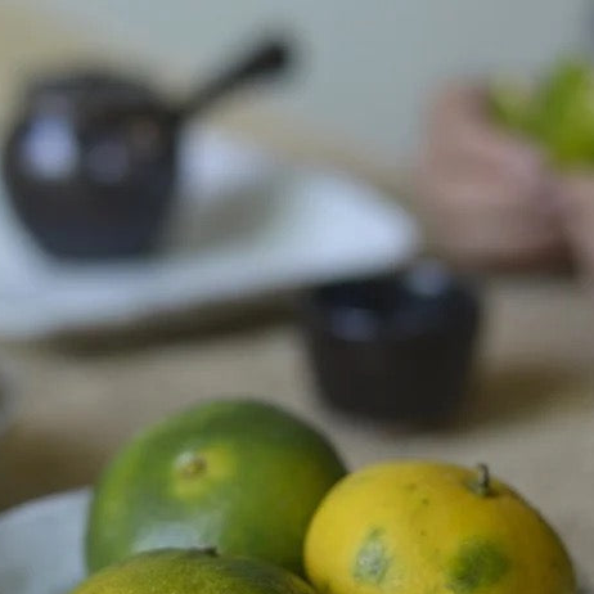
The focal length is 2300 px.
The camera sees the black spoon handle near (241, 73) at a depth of 82.0 centimeters.
